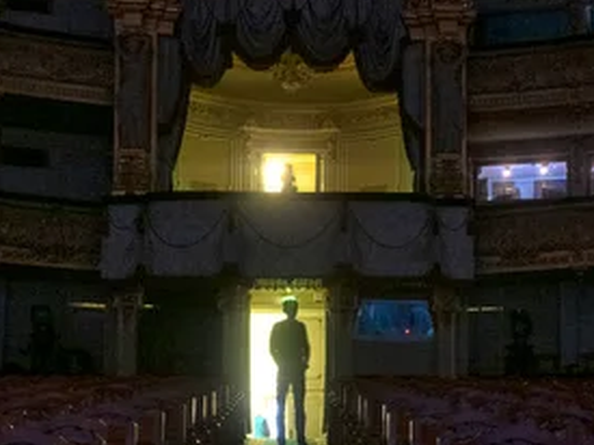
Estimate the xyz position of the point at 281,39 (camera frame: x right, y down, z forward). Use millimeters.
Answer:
(-273, -3563, 21119)

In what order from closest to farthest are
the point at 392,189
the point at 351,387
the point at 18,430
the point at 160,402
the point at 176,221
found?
1. the point at 18,430
2. the point at 160,402
3. the point at 351,387
4. the point at 176,221
5. the point at 392,189

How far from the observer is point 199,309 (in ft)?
71.8

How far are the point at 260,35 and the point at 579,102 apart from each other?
644 centimetres

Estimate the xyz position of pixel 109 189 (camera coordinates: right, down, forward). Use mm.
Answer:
(-3955, -683, 22840)

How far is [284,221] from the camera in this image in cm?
1959

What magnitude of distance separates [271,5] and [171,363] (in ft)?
24.5

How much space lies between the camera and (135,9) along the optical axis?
69.5ft

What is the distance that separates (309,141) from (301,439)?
40.8 ft

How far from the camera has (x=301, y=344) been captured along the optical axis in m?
14.4

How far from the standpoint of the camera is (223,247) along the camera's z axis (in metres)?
19.3

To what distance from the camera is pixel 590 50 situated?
20.6 m

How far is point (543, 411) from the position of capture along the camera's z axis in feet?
19.8

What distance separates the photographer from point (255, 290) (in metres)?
22.0

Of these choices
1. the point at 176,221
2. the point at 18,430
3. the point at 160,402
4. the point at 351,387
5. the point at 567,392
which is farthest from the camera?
the point at 176,221

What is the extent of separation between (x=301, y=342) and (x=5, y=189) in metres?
10.2

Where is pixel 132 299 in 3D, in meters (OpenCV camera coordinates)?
(-3.07, 1.45, 20.00)

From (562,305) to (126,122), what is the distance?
9.35m

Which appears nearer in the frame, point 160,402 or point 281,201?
point 160,402

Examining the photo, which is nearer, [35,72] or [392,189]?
[35,72]

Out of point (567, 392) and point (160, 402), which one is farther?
point (567, 392)

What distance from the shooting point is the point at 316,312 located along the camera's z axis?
23.1 metres

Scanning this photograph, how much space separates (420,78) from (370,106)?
189 inches
